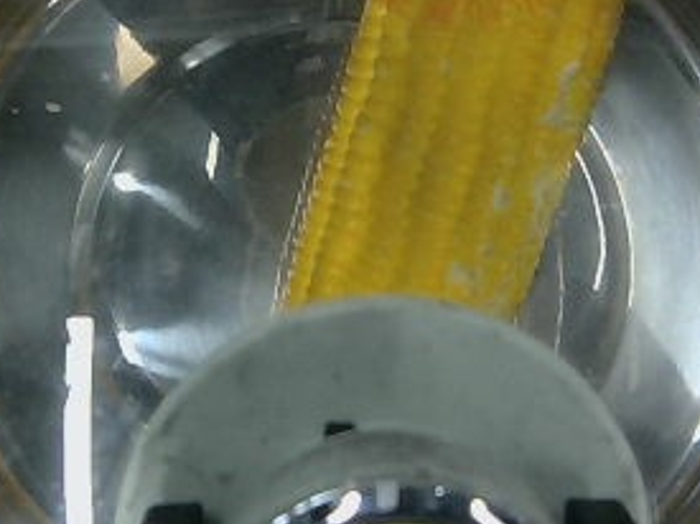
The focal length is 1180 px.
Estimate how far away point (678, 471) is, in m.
0.264
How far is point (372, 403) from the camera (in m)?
0.150
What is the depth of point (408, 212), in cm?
23.0
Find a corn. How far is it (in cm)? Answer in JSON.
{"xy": [490, 24], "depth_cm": 22.4}
